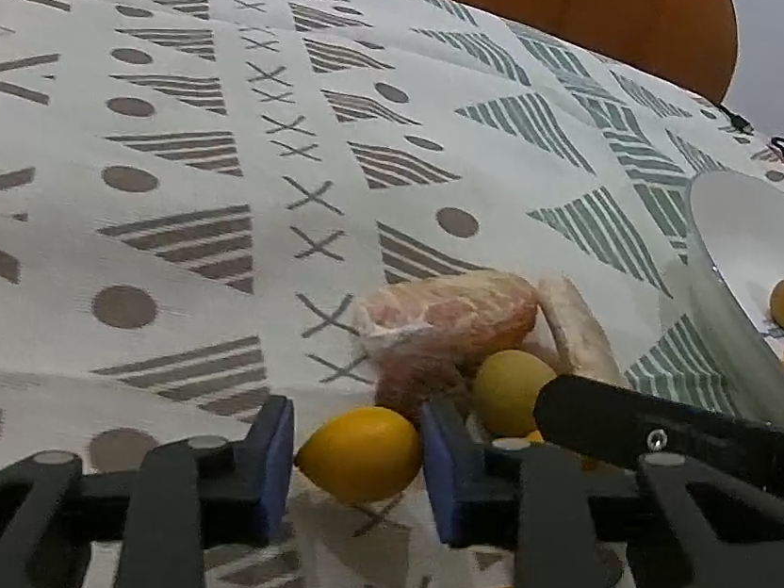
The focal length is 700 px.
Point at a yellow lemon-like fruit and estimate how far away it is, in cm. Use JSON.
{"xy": [360, 457], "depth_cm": 13.7}
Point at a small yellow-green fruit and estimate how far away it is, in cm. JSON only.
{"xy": [507, 384], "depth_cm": 19.3}
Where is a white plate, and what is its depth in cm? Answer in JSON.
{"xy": [753, 236], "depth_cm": 33.6}
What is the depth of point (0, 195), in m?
0.191
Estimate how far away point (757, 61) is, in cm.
108.6
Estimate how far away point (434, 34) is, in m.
0.408
